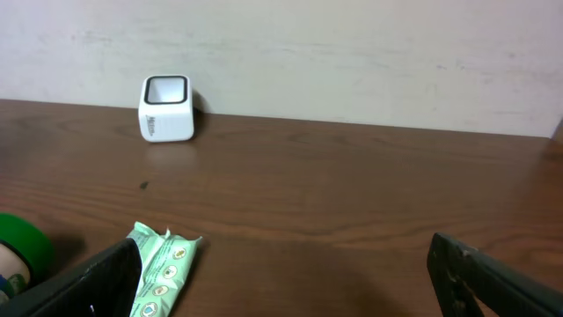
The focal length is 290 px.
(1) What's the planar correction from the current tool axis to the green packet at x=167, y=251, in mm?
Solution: left 106 and down 121
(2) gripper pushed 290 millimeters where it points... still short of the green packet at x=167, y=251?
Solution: No
